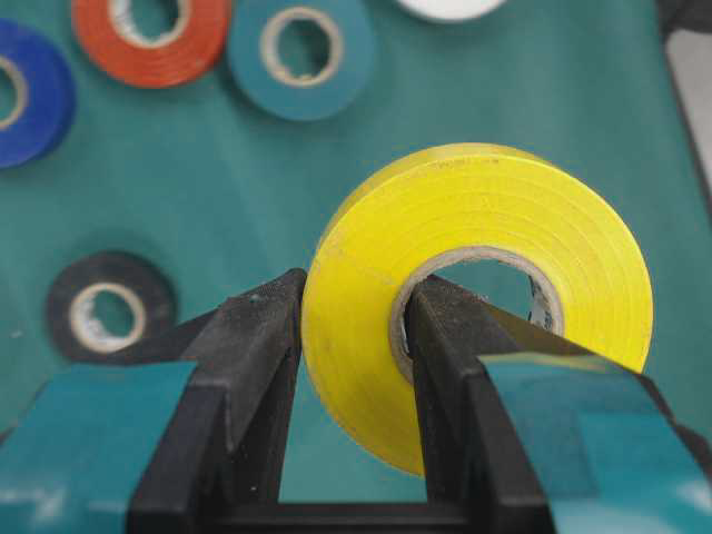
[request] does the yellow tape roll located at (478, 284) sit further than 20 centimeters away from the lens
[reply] yes
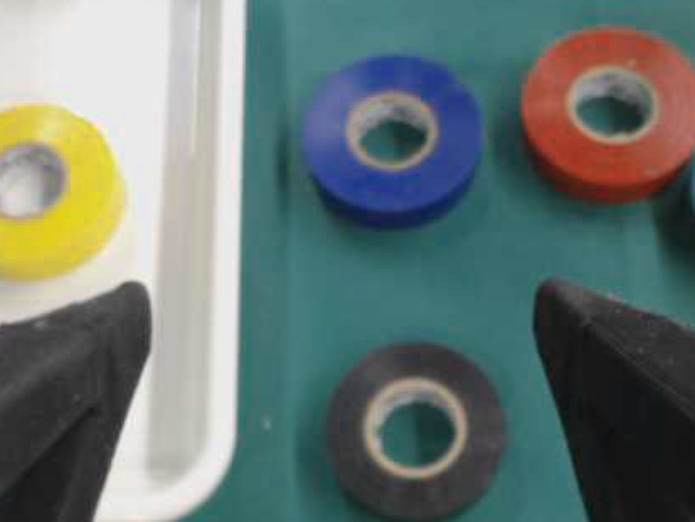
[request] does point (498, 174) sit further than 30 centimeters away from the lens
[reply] yes
